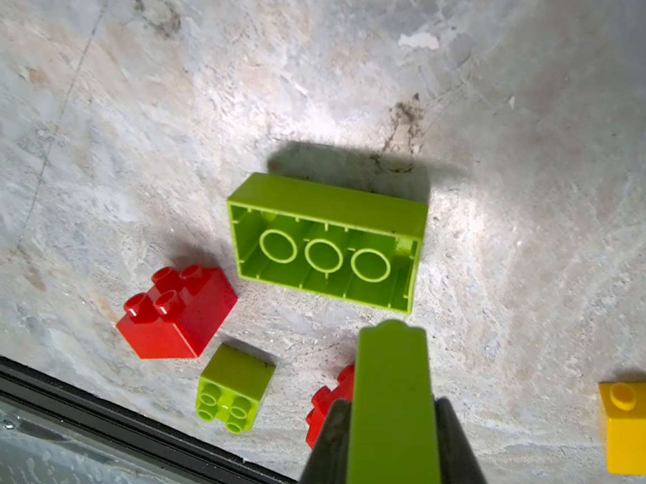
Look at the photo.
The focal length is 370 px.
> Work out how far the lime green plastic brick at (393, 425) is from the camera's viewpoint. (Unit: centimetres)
The camera is 7.4 cm from the lime green plastic brick at (393, 425).
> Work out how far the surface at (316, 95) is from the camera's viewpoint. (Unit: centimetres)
The camera is 12.1 cm from the surface at (316, 95).
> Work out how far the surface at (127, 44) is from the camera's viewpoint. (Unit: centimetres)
The camera is 13.2 cm from the surface at (127, 44).
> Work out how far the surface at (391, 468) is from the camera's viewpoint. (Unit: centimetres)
The camera is 6.9 cm from the surface at (391, 468).
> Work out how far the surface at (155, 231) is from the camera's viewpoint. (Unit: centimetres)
The camera is 18.2 cm from the surface at (155, 231).
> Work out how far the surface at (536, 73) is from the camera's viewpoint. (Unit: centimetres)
The camera is 9.6 cm from the surface at (536, 73).
